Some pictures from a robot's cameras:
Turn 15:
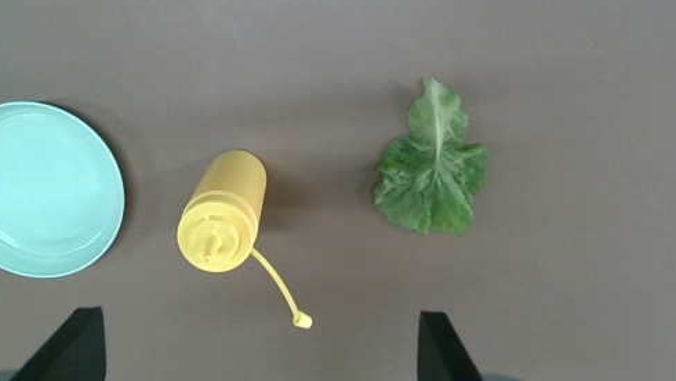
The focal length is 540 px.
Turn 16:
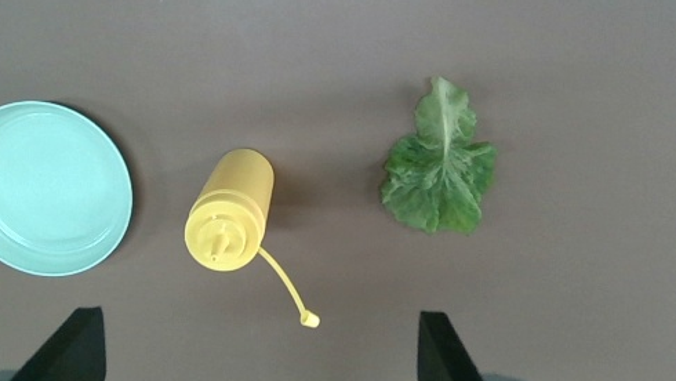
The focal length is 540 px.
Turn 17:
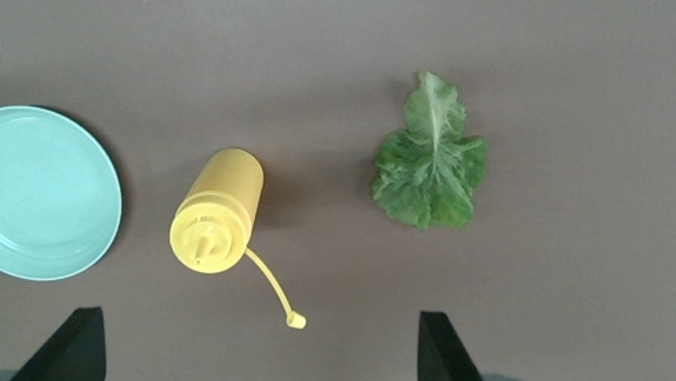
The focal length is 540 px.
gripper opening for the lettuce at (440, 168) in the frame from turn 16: 109 millimeters
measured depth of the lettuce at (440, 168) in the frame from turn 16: 560 millimeters
